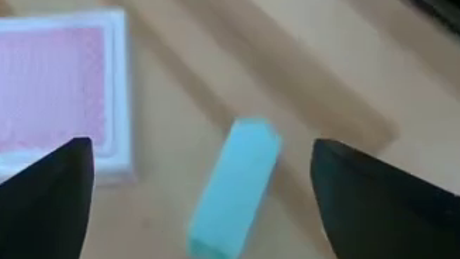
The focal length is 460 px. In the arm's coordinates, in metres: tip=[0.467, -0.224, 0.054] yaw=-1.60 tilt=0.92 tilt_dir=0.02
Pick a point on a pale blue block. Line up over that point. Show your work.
Pale blue block: at (230, 203)
Where the gripper would land: (207, 199)
Gap right in the picture ≈ 0.006 m
Gap up in the picture ≈ -0.001 m
Picture right, in the arm's axes = (cos(yaw), sin(yaw)) = (cos(-1.60), sin(-1.60)) = (-0.029, -1.000)
Picture up, in the arm's axes = (-sin(yaw), cos(yaw)) = (1.000, -0.029)
Move = gap right × picture right + gap up × picture up = 0.006 × (-0.029, -1.000) + (-0.001) × (1.000, -0.029) = (-0.001, -0.006) m
Target = tip + move = (0.467, -0.224) + (-0.001, -0.006) = (0.466, -0.230) m
Distance to move = √((-0.001)² + (-0.006)²) = 0.006 m
Lined up before the move (within 0.02 m)? 0.006 < 0.02, so yes
